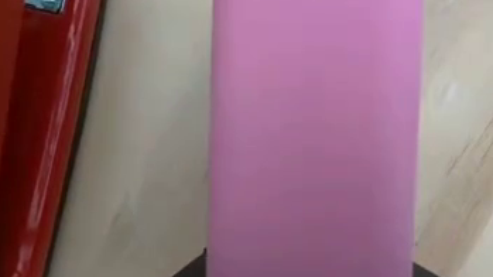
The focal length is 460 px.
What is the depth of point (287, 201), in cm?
6.7
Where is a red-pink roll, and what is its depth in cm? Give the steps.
Pixel: (318, 9)
Opposite edges: (212, 181), (414, 186)
Size in the image = √((414 - 212)² + (186 - 181)²) = 202 px
Real size ≈ 3.0 cm
Distance = focal length · real size / size in the image = 460 · 3.0 / 202 = 6.8 cm
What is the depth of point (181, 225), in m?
0.132
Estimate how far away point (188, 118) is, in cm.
13.2
